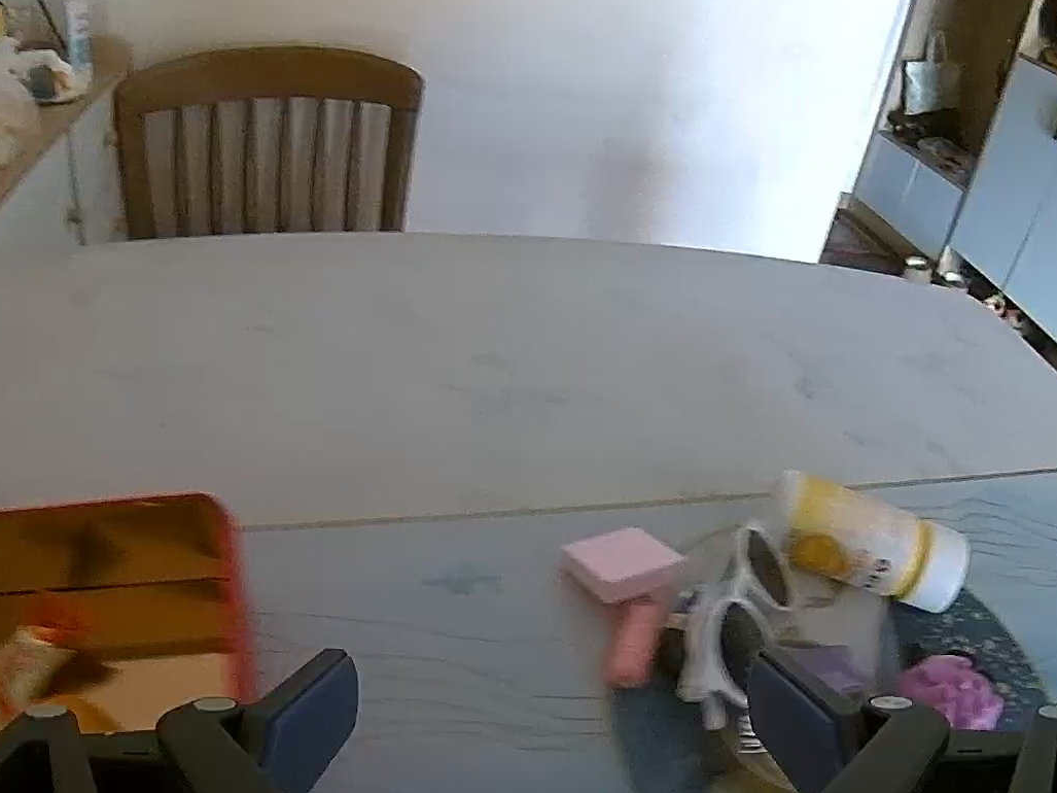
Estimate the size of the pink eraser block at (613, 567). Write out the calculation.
True span ≈ 4.6 cm
Endpoints: (578, 578), (674, 551)
Apparent span = √((674 − 578)² + (578 − 551)²) = 100 px
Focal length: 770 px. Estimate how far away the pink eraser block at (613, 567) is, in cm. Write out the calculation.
Distance = focal length × true span / apparent span = 770 × 4.6 / 100 = 35.4 cm
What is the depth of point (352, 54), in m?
0.947
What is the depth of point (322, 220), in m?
1.112
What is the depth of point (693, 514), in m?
0.405
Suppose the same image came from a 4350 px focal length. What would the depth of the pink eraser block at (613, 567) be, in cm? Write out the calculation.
Distance = focal length × true span / apparent span = 4350 × 4.6 / 100 = 200.1 cm
